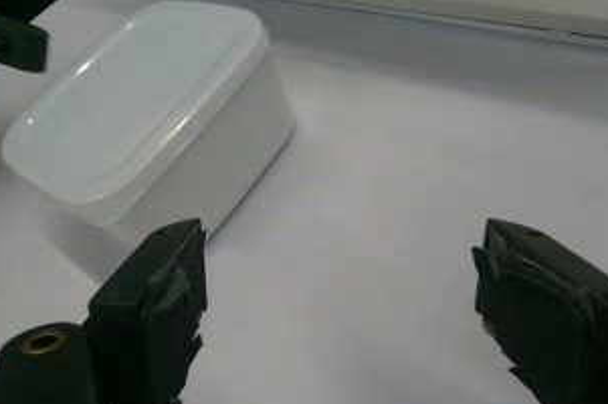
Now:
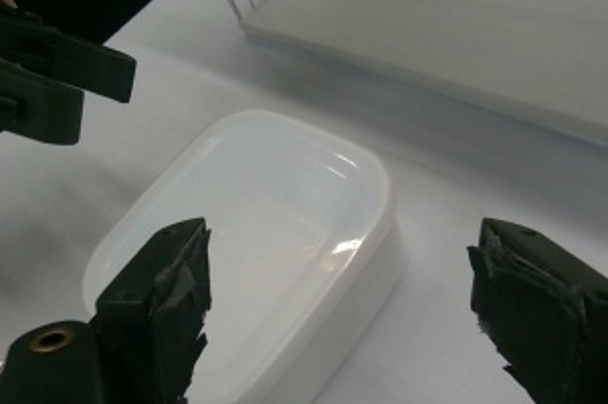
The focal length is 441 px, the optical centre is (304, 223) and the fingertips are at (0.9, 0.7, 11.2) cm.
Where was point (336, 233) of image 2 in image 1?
[212, 66]
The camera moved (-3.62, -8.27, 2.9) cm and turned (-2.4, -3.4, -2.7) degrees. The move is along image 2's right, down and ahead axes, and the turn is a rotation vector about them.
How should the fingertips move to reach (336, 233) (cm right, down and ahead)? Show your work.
In image 1: (212, 66)
Lens distortion: small
With the camera's turn undone = (212, 66) rotated by (2.4, 3.4, 2.7) degrees = (246, 43)
Parallax in y = 43 - 233 = -190 px
Pixels from centre = 43 - 223 = -180 px
Depth = (focal length * move down - pixels from centre * move ahead) / parallax = (441 * (-8.27) - (-180) * 2.9) / (-190) = (-3647.07 - (-522)) / (-190) = -3125.07 / (-190) = 16.4 cm
Right of the camera = (x - centre x) * depth / focal length = (336 - 304) * 16.4 / 441 = 1.2 cm
Down from the camera = (y - centre y) * depth / focal length = (233 - 223) * 16.4 / 441 = 0.4 cm
From the fingertips = (right, down, depth) - fingertips = (1.2, 0.4, 16.4) - (0.9, 0.7, 11.2) = (0.3, -0.3, 5.2) cm
Between the fingers? no
